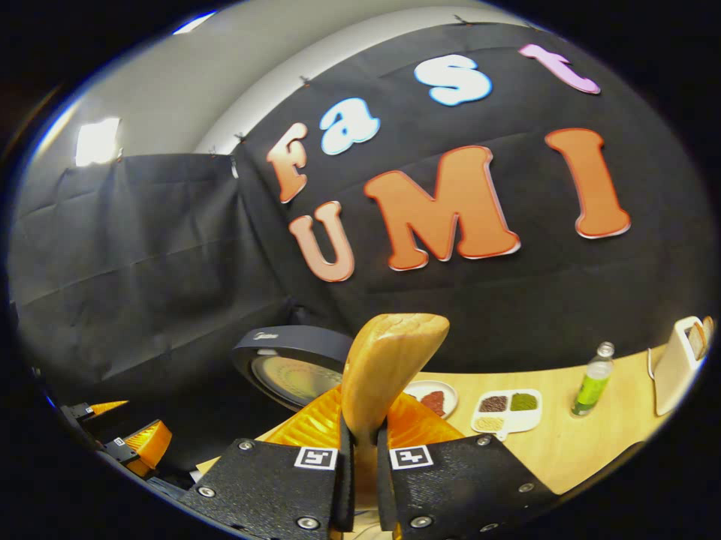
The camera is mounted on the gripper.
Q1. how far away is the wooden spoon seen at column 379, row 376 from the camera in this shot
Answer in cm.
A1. 8.1 centimetres.

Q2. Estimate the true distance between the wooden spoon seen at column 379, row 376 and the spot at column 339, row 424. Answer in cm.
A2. 4.0 centimetres.

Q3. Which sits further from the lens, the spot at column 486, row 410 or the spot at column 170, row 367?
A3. The spot at column 170, row 367.

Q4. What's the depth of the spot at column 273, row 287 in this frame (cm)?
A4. 102.6 centimetres.

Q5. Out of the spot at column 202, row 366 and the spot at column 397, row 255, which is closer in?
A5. The spot at column 397, row 255.

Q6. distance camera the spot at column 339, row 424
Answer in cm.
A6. 8.9 centimetres.

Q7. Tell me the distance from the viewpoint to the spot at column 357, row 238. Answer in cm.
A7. 70.1 centimetres.

